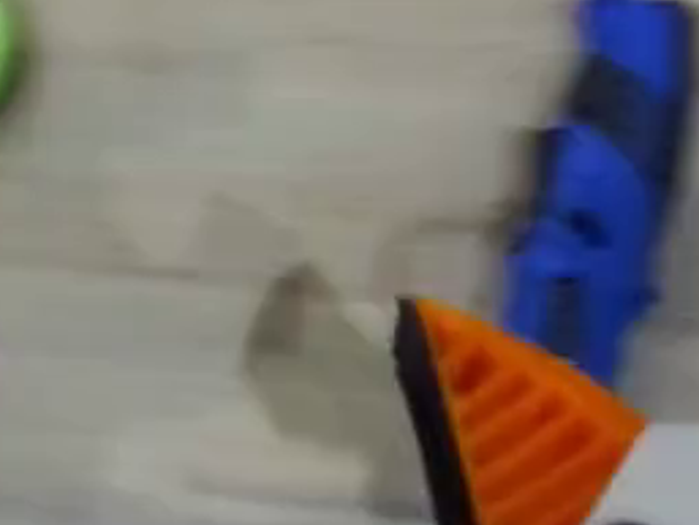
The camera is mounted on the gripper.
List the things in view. Orange gripper finger, blue and black object, green edge, pale surface
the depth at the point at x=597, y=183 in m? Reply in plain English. It's 0.39 m away.
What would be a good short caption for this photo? Gripper over a pale surface
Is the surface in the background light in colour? Yes, the surface is a pale greyish beige.
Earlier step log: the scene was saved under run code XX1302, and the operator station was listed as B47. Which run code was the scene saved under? The scene was saved under run code XX1302.
